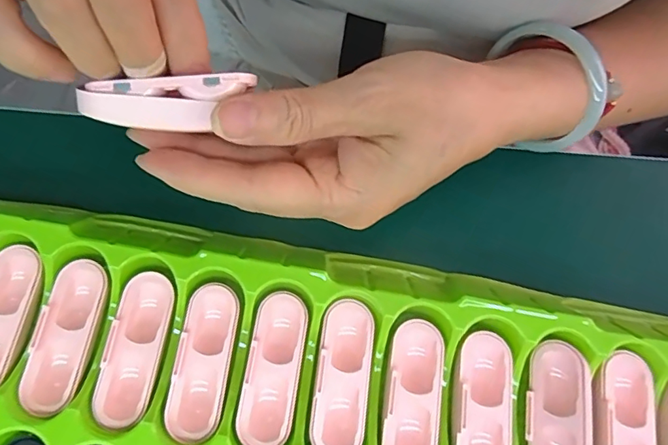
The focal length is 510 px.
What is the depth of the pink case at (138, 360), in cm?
22.7
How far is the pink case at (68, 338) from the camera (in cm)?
22.9
